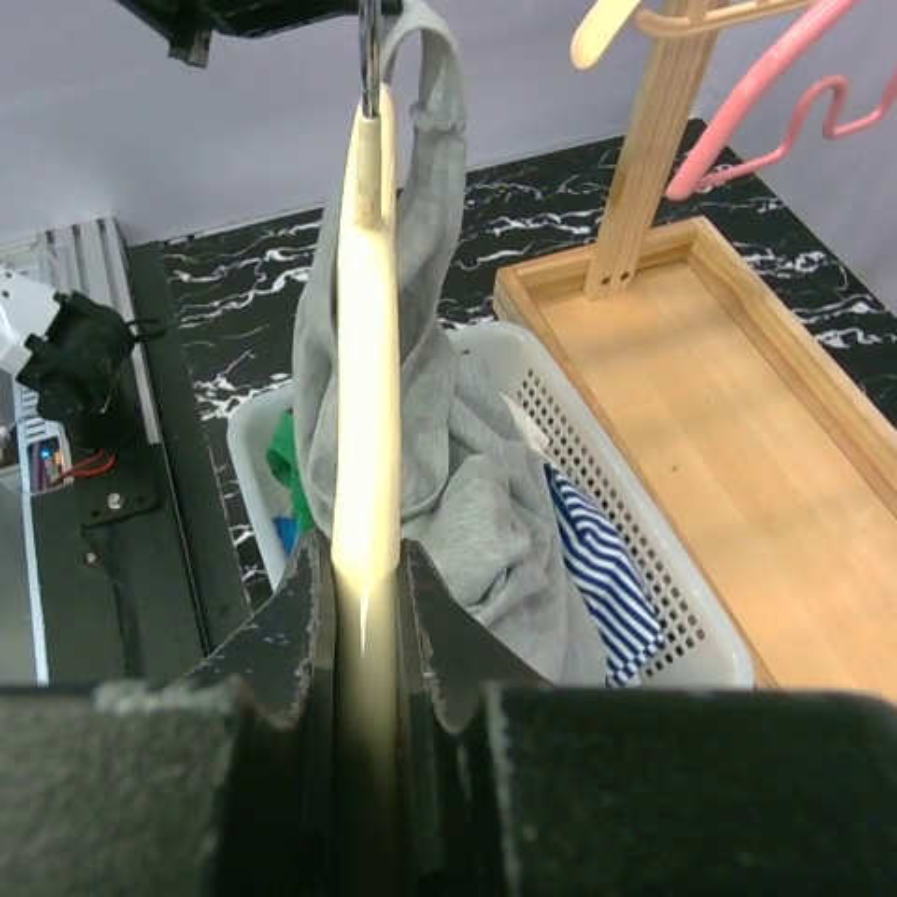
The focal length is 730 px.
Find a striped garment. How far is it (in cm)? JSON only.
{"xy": [600, 565], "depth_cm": 49.2}
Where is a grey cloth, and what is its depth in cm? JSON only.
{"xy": [475, 486], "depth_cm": 38.2}
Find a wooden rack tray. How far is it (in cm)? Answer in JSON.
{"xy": [819, 527], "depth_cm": 61.2}
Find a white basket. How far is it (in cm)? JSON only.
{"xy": [703, 654], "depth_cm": 48.0}
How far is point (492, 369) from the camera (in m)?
0.630
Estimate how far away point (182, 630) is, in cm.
58.4
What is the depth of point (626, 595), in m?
0.501
